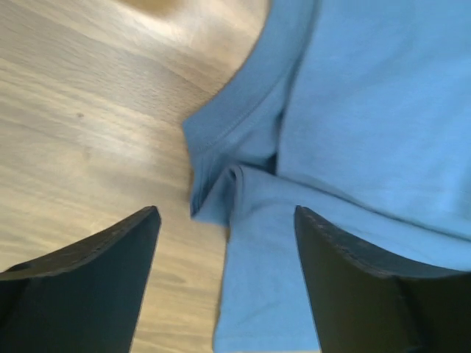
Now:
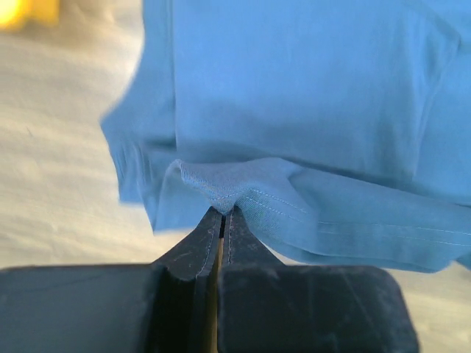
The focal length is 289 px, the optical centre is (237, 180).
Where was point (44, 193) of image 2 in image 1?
[88, 195]
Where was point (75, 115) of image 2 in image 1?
[150, 106]
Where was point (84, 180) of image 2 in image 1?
[144, 185]
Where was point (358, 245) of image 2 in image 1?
hidden
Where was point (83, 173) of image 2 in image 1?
[145, 178]
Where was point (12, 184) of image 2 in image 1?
[44, 179]
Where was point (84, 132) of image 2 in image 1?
[157, 130]
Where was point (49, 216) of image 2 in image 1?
[90, 221]
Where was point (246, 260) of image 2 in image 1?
on the gripper
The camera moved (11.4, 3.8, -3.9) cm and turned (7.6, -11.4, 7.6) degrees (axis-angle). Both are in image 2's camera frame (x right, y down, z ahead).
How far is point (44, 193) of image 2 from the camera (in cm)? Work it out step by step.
Match in image 1: (88, 195)
Lens distortion: small
With the camera's turn undone = (88, 195) rotated by (-7.6, 11.4, -7.6) degrees = (158, 246)
Shift in x = 158 − 44 = 114 px
Pixels from centre = 158 − 237 = -79 px
Depth = (focal length × move right − pixels from centre × move ahead) ÷ shift = (289 × 11.4 − (-79) × (-3.9)) ÷ 114 = (3294.6 − 308.1) ÷ 114 = 2986.5 ÷ 114 = 26.2 cm
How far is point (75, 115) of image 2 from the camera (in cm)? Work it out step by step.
Match in image 1: (150, 106)
Lens distortion: small
With the camera's turn undone = (150, 106) rotated by (-7.6, 11.4, -7.6) degrees = (205, 155)
Shift in x = 205 − 75 = 130 px
Pixels from centre = 205 − 237 = -32 px
Depth = (focal length × move right − pixels from centre × move ahead) ÷ shift = (289 × 11.4 − (-32) × (-3.9)) ÷ 130 = (3294.6 − 124.8) ÷ 130 = 3169.8 ÷ 130 = 24.4 cm
